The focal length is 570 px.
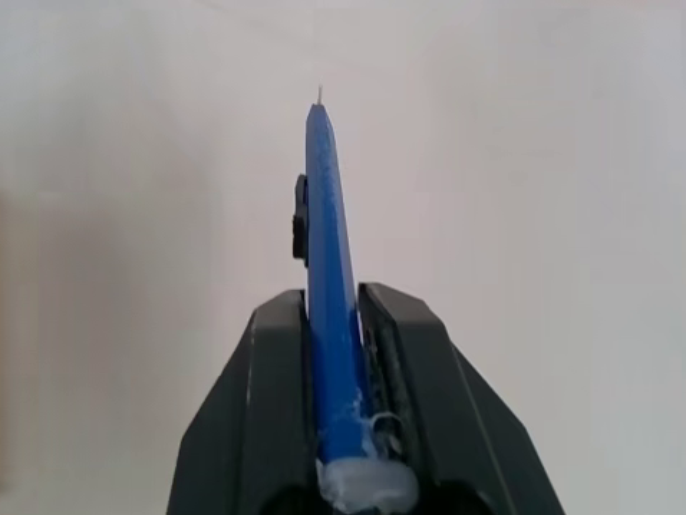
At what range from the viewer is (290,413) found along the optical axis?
2.48 inches

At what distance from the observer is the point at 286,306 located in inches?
3.23

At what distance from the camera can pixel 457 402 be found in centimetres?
6.6

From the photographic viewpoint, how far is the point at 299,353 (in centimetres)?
7.1

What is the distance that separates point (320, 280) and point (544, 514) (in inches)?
1.71

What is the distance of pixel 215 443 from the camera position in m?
0.06

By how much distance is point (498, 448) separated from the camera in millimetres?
63

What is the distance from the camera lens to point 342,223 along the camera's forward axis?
101mm

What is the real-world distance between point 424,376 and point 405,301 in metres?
0.02

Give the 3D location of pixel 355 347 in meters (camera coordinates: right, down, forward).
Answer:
(0.001, 0.012, 0.075)

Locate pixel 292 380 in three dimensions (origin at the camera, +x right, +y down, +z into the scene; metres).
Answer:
(-0.006, 0.015, 0.067)

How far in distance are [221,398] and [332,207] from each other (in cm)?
4.7

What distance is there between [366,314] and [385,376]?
14 millimetres

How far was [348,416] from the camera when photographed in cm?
6.6

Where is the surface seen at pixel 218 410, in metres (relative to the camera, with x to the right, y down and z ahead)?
(-0.014, 0.018, 0.065)

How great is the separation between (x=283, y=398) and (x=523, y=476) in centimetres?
2.7

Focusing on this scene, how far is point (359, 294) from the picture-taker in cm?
8.9
